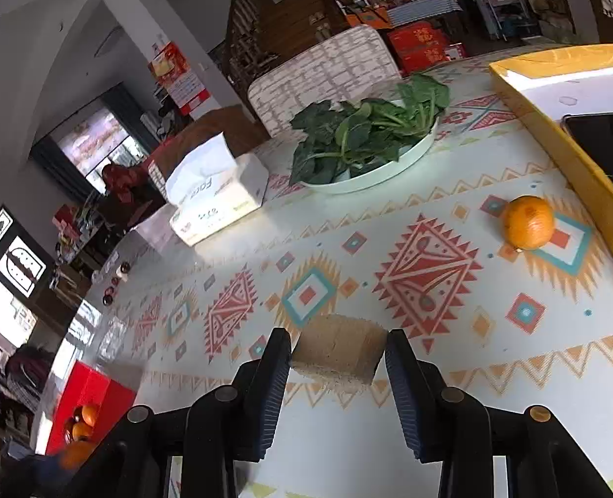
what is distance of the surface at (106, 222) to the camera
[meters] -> Close to 3.109 m.
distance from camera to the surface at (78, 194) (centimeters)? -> About 438.1 cm.
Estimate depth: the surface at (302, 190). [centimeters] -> Roughly 36.1 cm from the viewpoint.
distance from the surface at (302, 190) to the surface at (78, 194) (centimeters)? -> About 594.7 cm, straight-line.
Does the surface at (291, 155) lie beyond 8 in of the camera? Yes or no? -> yes
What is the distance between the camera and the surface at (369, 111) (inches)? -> The surface at (369, 111) sits about 10.2 in away.
